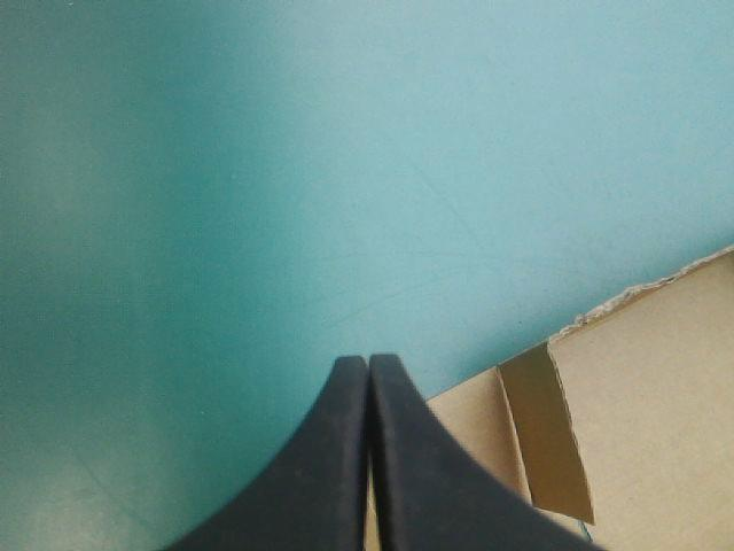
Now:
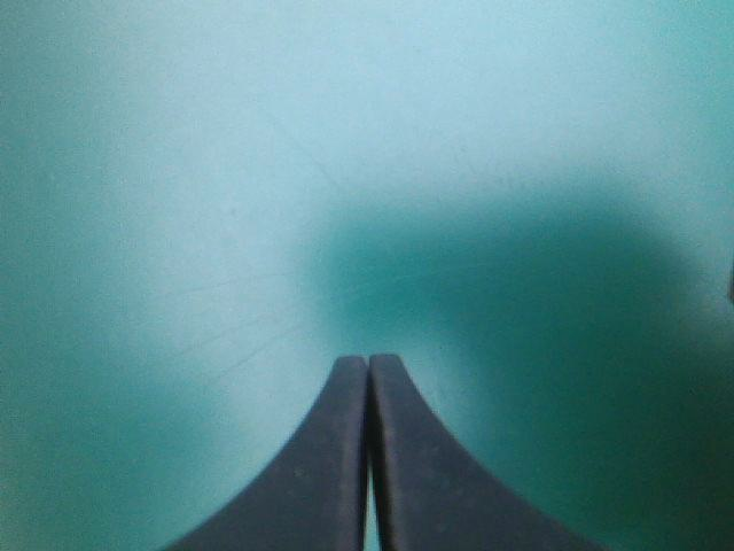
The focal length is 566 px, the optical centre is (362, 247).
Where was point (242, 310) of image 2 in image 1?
[356, 277]
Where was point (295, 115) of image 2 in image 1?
[407, 134]
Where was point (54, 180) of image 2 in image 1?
[237, 180]
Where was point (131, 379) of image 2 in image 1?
[276, 317]
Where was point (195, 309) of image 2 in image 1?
[323, 273]
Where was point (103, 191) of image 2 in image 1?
[267, 187]
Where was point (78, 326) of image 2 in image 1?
[245, 277]
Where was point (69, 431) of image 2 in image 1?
[234, 347]
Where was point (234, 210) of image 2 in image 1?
[355, 204]
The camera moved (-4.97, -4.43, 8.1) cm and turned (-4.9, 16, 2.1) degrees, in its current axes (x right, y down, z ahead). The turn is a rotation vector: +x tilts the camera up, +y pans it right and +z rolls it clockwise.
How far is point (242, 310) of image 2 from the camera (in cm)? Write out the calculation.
Match in image 1: (356, 277)
Lens distortion: small
Corrected for the turn = (356, 277) rotated by (4.9, -16, -2.1) degrees = (193, 232)
Disparity in y = 232 - 310 = -78 px
Pixels from centre = 232 - 247 = -15 px
Depth = (focal length * move down - pixels from centre * move ahead) / disparity = (566 * (-4.43) - (-15) * 8.1) / (-78) = (-2507.38 - (-121.5)) / (-78) = -2385.88 / (-78) = 30.6 cm
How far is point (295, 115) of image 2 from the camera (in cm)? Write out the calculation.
Match in image 1: (407, 134)
Lens distortion: small
Corrected for the turn = (407, 134) rotated by (4.9, -16, -2.1) degrees = (241, 81)
Disparity in x = 241 - 295 = -54 px
Pixels from centre = 241 - 362 = -121 px
Depth = (focal length * move right - pixels from centre * move ahead) / disparity = (566 * (-4.97) - (-121) * 8.1) / (-54) = (-2813.02 - (-980.1)) / (-54) = -1832.92 / (-54) = 33.9 cm
